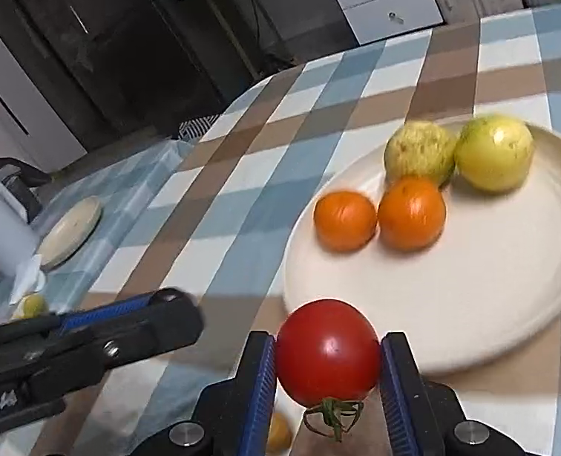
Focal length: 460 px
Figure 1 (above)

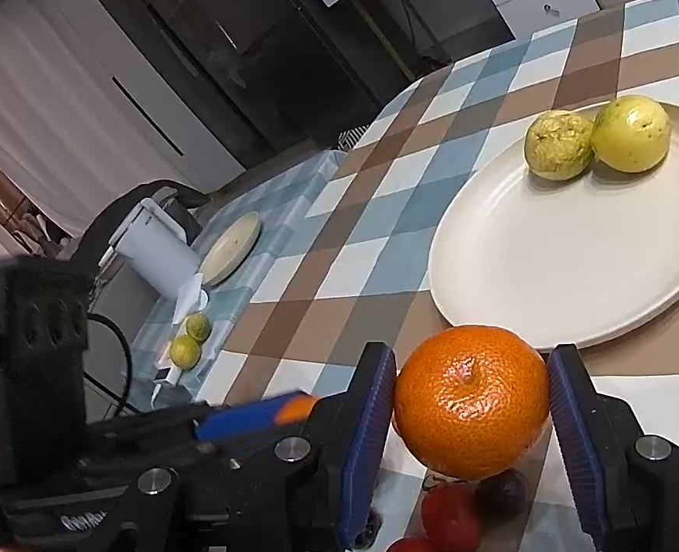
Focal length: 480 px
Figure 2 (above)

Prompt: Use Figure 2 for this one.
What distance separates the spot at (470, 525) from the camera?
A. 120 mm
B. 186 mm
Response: B

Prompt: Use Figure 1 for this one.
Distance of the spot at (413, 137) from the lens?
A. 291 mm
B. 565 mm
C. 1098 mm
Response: A

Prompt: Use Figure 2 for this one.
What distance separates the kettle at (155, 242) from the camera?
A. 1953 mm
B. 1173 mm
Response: B

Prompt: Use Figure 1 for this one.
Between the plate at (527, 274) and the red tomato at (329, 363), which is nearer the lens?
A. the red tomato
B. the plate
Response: A

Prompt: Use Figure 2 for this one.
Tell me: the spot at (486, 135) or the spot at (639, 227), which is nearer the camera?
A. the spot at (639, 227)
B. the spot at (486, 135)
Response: A

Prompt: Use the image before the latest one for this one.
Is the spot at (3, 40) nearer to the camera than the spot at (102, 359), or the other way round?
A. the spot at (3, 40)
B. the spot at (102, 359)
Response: B

